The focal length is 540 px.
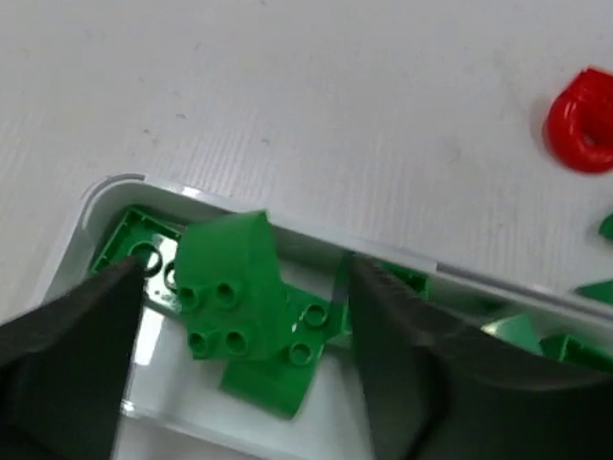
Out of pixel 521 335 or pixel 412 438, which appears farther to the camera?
pixel 521 335

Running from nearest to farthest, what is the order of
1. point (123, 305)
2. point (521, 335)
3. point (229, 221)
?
1. point (123, 305)
2. point (229, 221)
3. point (521, 335)

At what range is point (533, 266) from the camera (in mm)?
265

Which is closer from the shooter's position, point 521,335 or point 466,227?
point 521,335

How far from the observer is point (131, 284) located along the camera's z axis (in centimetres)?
14.0

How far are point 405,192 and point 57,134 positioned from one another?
172 millimetres

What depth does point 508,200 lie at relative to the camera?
0.903 ft

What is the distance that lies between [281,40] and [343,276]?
14.6cm

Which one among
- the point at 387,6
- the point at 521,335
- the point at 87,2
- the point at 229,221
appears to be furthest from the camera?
the point at 387,6

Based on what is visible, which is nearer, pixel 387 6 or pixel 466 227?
pixel 466 227

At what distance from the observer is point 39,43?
0.266 metres

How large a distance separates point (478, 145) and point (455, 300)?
10.0 cm

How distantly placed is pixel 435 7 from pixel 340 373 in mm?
214

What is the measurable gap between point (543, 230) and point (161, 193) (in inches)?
7.29

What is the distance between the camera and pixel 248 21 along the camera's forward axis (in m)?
0.289

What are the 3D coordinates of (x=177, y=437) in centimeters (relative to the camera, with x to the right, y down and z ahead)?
(-5.1, 8.1, 21.0)

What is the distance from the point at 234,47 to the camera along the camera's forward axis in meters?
0.282

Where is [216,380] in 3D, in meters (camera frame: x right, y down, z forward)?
(-0.036, 0.061, 0.218)

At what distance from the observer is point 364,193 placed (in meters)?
0.265

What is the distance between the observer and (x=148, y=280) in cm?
21.2

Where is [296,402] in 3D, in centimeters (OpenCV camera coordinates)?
(-0.4, 6.5, 20.7)

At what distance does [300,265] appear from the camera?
0.735ft

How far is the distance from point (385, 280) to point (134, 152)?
0.567 feet
